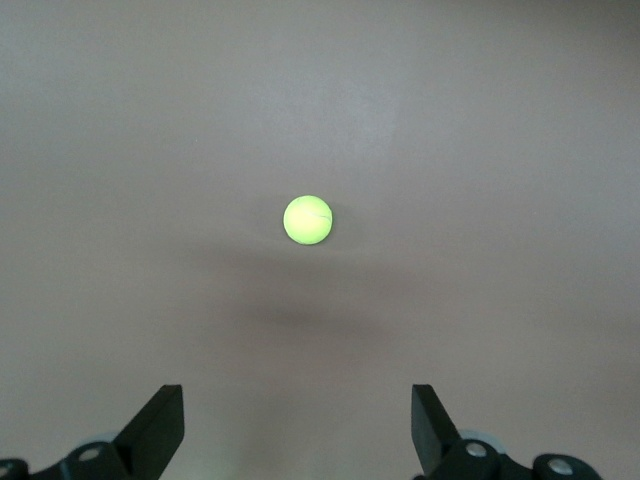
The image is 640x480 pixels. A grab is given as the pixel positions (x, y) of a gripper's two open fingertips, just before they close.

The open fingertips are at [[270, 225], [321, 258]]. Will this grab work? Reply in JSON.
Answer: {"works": false, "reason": "slips"}

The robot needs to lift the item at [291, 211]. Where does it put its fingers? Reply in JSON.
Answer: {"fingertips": [[281, 204], [335, 234]]}

